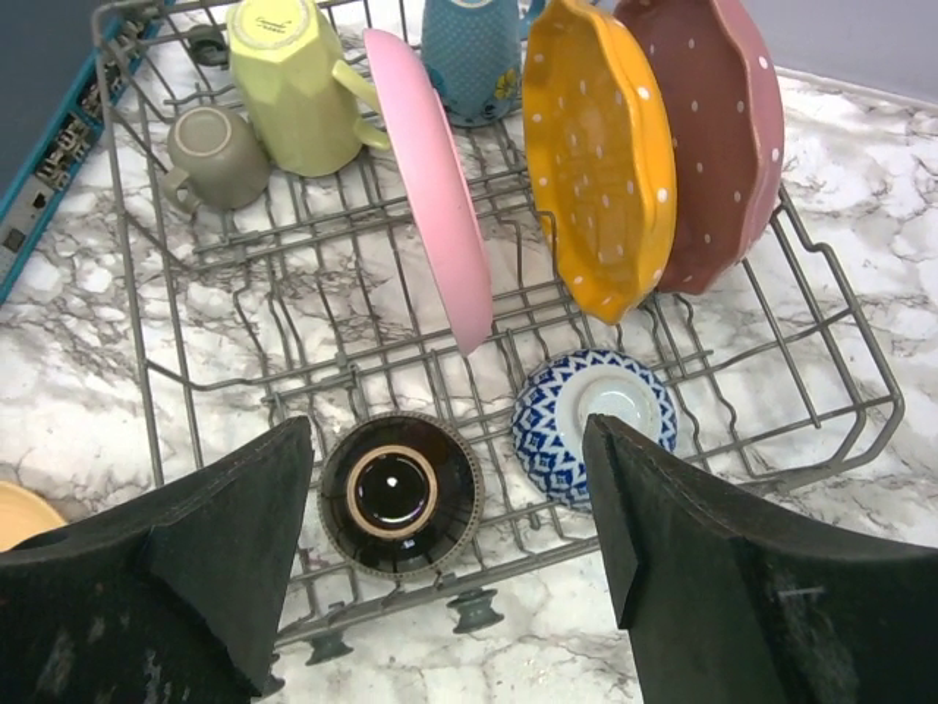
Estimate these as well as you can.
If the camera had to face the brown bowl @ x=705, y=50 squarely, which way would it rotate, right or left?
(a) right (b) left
(a) right
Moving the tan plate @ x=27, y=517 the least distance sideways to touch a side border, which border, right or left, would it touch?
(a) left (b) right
(a) left
